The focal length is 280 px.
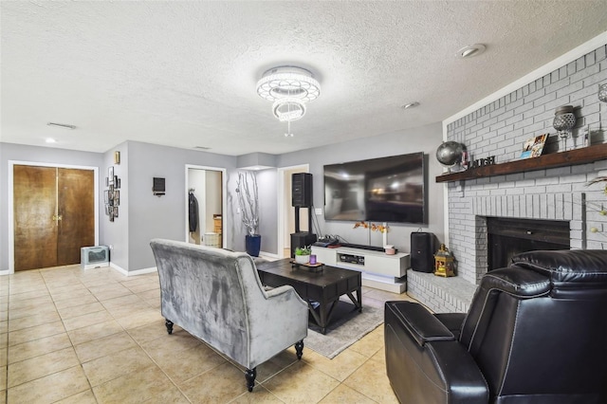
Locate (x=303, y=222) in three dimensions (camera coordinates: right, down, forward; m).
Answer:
(0.01, 0.49, 6.75)

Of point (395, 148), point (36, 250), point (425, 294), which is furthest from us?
point (36, 250)

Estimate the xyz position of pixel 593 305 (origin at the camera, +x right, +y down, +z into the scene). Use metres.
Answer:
(1.07, 0.38, 1.03)

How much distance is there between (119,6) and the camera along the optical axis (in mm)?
1501

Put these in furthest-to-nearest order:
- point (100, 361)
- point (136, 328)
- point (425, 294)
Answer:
point (425, 294)
point (136, 328)
point (100, 361)

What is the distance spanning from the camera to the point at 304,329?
220cm

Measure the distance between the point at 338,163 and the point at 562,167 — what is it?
10.4 ft

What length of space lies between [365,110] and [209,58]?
1.89 meters

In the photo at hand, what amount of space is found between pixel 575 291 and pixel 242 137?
4.33m

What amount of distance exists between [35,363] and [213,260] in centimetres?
176

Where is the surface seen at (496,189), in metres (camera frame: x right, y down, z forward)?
(1.94, -0.13, 2.81)

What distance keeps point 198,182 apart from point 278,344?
19.3ft

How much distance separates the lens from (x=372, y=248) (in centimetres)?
444

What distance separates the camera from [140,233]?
191 inches

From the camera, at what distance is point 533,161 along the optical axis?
2178 mm

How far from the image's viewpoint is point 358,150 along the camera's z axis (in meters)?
4.80

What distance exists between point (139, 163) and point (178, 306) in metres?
3.33

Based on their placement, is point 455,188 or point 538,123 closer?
point 538,123

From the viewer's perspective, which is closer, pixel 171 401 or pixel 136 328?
pixel 171 401

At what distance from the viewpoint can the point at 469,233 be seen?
323 cm

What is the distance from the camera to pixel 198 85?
2.54 m

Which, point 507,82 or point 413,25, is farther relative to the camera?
point 507,82

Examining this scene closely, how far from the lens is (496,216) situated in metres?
2.87
